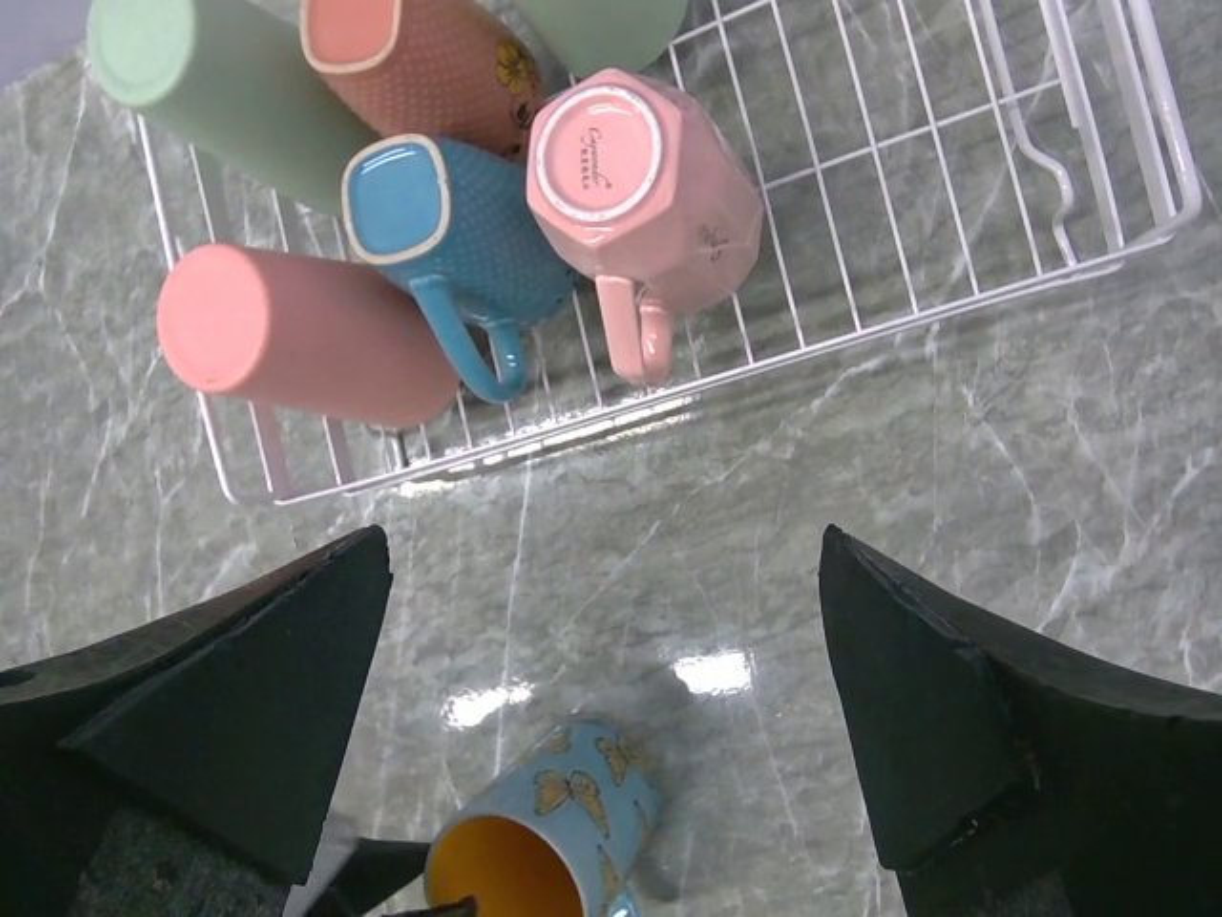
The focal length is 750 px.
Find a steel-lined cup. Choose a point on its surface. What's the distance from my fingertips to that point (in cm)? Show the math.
Where the fingertips would meet: pixel (598, 547), depth ≈ 14.9 cm
Steel-lined cup: pixel (316, 335), depth ≈ 31.1 cm
Forward = object depth - fingertip depth = 31.1 - 14.9 = 16.2 cm
Right of the fingertips ≈ -12.3 cm
Down from the fingertips ≈ -6.8 cm
Total distance = sqrt(forward^2 + right^2 + down^2) = sqrt(16.2^2 + (-12.3)^2 + (-6.8)^2) = 21.4 cm
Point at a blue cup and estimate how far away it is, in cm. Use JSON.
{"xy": [440, 218], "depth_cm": 29.4}
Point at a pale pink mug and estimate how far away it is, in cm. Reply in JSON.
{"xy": [642, 199], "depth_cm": 26.0}
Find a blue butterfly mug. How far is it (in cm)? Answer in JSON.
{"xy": [569, 841], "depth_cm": 33.6}
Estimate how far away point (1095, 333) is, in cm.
35.6
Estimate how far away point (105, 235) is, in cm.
55.1
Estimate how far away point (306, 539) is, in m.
0.506
